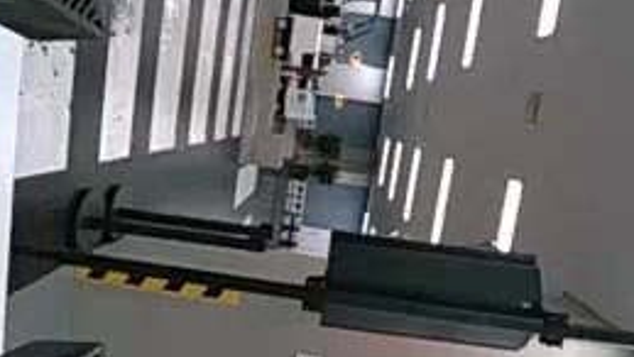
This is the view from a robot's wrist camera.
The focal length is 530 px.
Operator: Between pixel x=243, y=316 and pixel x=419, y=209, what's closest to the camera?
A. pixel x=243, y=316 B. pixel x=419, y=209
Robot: A
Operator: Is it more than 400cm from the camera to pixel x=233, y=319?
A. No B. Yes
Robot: A
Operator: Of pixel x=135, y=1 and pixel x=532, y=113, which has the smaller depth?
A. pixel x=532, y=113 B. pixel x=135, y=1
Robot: B
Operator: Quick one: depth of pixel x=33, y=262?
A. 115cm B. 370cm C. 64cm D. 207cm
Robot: D
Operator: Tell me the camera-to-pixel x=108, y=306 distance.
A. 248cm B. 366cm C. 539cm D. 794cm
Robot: A
